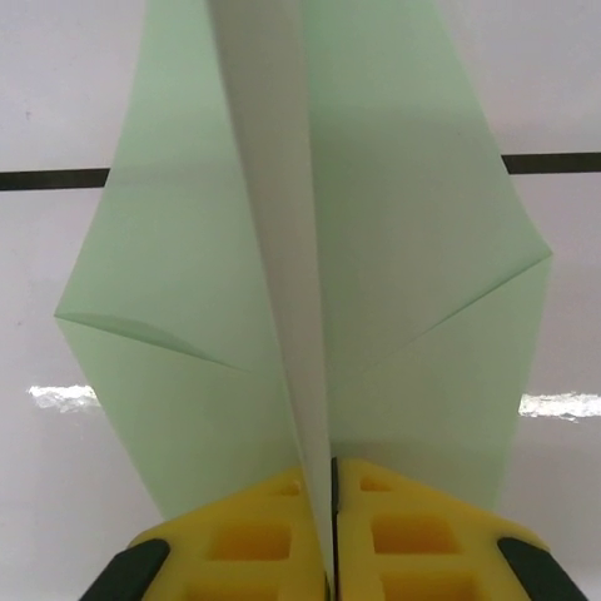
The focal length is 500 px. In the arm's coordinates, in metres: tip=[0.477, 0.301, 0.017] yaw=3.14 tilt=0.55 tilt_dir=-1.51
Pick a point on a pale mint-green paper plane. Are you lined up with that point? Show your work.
Pale mint-green paper plane: at (421, 251)
Going straight down, the gripper lands at: (331, 483)
Gap right in the image ≈ 0.019 m
Gap up in the image ≈ 0.045 m
Image right, in the arm's axes = (cos(yaw), sin(yaw)) = (cos(3.14), sin(3.14)) = (-1.000, 0.002)
Image up, in the arm's axes = (-sin(yaw), cos(yaw)) = (-0.002, -1.000)
Move = gap right · image right + gap up · image up = 0.019 · (-1.000, 0.002) + 0.045 · (-0.002, -1.000) = (-0.019, -0.045) m
Target = tip + move = (0.477, 0.301) + (-0.019, -0.045) = (0.458, 0.256) m
Distance to move = √((-0.019)² + (-0.045)²) = 0.049 m
Lined up (within 0.02 m)? 0.049 ≥ 0.02, so no
